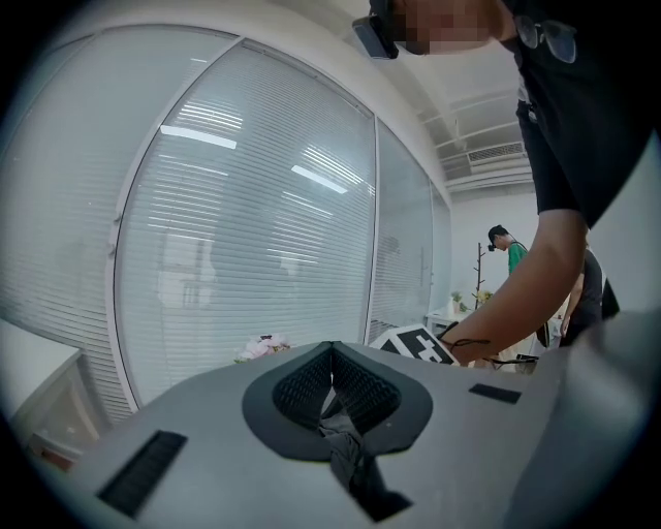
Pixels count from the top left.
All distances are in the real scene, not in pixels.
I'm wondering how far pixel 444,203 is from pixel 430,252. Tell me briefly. I'd say 118.2 cm.
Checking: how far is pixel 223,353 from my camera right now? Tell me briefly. About 44.6 cm.
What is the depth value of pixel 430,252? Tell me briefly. It's 143.3 cm away.
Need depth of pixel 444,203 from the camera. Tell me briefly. It's roughly 194.3 cm from the lens.
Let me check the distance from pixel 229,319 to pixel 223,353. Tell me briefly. Around 13.5 cm, point to point.
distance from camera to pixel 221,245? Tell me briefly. 44.4 cm, roughly.
